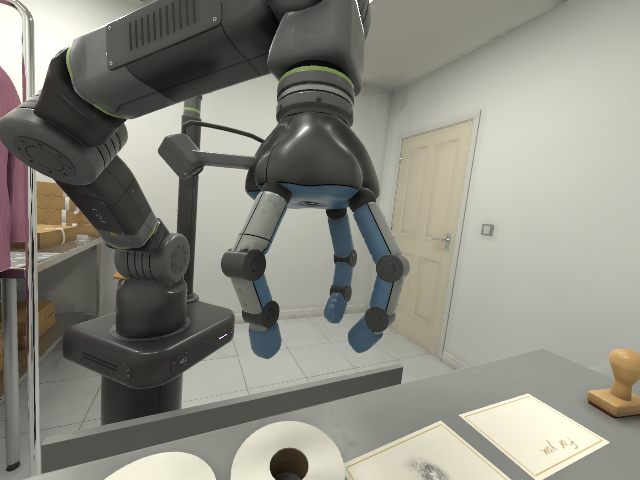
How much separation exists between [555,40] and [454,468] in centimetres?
240.6

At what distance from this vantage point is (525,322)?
1.716m

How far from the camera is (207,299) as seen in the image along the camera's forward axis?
7.999 ft

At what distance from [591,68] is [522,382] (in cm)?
202.1

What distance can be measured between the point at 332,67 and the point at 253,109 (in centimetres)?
250.7

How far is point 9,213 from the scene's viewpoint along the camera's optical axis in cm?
90.6

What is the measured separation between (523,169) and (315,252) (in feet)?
6.118

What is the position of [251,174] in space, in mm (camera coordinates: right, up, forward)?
(-49, 47, 191)

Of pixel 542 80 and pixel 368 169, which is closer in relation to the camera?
pixel 368 169

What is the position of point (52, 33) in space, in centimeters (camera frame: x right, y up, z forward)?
(-178.6, 137.9, 177.8)

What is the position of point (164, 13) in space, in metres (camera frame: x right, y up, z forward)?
(-0.128, 0.187, 0.220)

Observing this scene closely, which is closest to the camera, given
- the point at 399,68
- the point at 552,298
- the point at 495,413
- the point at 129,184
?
the point at 495,413

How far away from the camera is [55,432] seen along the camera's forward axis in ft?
4.118

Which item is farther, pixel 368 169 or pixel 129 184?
pixel 129 184

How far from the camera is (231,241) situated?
8.064 feet

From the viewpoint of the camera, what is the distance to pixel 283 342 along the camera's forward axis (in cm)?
230.7

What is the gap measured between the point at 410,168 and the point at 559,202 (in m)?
1.322

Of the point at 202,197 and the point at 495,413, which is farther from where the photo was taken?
the point at 202,197

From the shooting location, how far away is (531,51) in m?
1.753

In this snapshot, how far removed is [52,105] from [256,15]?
9.92 inches

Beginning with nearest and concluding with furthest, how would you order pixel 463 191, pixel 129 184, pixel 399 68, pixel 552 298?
1. pixel 129 184
2. pixel 552 298
3. pixel 463 191
4. pixel 399 68

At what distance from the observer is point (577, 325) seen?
1487mm

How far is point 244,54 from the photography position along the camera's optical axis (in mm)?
222
